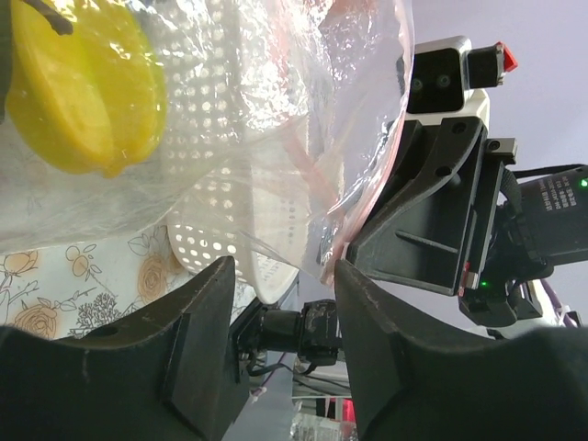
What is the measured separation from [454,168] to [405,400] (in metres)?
0.151

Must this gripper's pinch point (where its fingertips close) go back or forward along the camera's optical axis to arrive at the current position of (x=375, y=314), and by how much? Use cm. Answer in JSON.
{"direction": "back", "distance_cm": 6.2}

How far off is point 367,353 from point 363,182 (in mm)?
84

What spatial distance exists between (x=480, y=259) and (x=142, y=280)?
0.232 metres

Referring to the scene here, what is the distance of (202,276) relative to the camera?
0.120 m

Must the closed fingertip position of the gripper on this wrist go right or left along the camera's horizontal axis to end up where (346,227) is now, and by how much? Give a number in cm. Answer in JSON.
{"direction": "right", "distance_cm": 2.7}

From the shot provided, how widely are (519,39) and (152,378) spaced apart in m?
0.828

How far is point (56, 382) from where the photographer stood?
41mm

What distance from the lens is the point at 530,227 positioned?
242 millimetres

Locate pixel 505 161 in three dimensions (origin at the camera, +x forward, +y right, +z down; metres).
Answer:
(0.203, 0.124, -0.036)

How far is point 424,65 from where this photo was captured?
224mm

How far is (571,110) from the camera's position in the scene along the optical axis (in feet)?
2.156

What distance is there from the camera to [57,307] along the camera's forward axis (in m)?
0.199

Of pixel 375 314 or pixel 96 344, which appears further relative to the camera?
pixel 375 314

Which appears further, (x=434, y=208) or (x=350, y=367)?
(x=434, y=208)

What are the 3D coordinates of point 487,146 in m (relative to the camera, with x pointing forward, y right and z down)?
(0.204, 0.115, -0.044)

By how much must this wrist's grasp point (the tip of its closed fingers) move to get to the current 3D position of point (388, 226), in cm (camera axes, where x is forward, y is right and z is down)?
(1.5, 4.8, -1.7)

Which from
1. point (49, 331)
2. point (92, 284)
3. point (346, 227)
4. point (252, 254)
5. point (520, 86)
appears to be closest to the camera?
point (346, 227)

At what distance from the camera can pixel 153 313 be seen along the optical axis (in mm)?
87

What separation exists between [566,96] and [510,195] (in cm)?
59.8

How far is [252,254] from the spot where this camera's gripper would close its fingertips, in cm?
11.1

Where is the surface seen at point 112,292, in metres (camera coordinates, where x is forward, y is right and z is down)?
(0.242, -0.118, 0.046)

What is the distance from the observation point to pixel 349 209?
15.2 centimetres

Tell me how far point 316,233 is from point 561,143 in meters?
0.746

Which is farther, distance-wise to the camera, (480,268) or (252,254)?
(252,254)

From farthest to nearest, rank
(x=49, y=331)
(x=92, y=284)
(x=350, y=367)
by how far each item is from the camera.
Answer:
1. (x=92, y=284)
2. (x=49, y=331)
3. (x=350, y=367)

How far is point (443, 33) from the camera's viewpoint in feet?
2.229
